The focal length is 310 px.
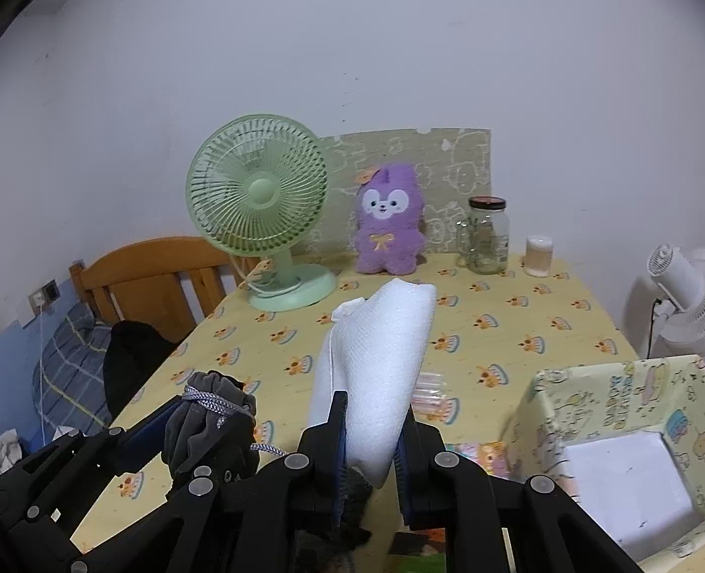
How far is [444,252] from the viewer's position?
2.249ft

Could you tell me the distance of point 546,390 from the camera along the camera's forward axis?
0.171 meters

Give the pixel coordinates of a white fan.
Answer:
(695, 298)

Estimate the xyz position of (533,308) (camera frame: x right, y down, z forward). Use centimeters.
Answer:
(28.4, 2.9, 42.9)

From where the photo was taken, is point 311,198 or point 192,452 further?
point 311,198

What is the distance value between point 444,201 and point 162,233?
782mm

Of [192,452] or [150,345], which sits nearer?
[192,452]

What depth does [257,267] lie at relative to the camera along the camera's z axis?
0.748 m

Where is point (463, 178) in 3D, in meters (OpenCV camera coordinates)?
(0.232, -0.235, 0.609)

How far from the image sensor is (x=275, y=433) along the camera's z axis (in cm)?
28.9

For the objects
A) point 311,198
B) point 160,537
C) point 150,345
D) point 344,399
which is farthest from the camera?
point 150,345

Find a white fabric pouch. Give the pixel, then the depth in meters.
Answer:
[376, 369], 0.097 meters

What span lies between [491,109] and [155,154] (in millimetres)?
853

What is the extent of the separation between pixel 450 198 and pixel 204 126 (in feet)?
2.048

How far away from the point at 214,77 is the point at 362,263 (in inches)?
23.68

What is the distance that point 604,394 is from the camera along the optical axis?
0.172 meters

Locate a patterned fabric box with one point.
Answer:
(639, 444)

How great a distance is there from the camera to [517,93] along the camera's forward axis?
19.53 inches

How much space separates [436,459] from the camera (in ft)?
0.234

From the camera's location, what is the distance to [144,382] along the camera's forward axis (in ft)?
2.257
